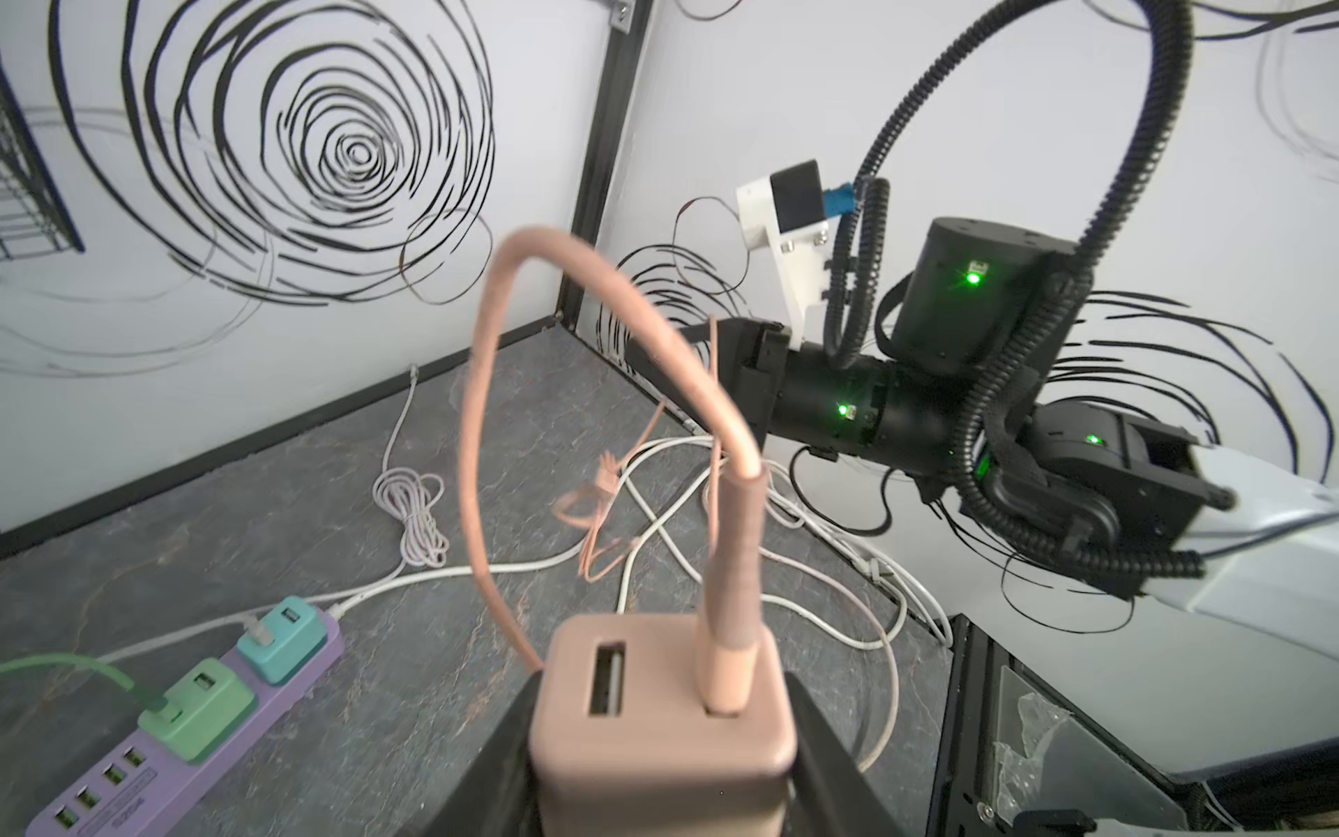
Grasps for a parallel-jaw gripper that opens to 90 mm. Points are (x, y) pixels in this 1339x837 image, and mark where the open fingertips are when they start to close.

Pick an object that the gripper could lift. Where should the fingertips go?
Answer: [[593, 462], [630, 489]]

